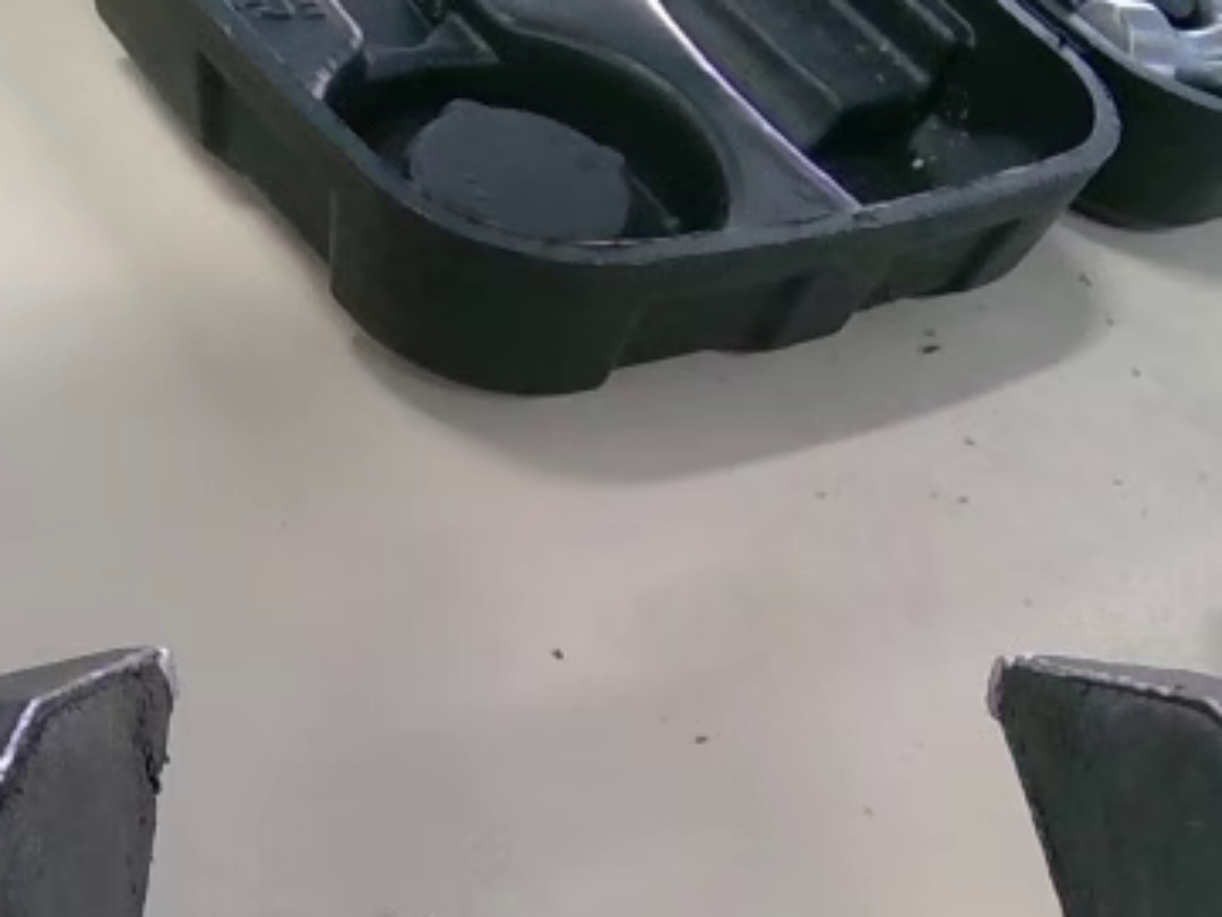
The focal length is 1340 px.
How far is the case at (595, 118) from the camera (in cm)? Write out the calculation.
Real size: about 14.0 cm
Opposite edges: (188, 118), (1115, 118)
Size in pixels = 1115 - 188 = 927 px
Distance = focal length * real size / size in pixels = 1340 * 14.0 / 927 = 20.2 cm
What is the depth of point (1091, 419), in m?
0.21
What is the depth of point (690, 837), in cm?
14.7
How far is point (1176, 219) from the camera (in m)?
0.24
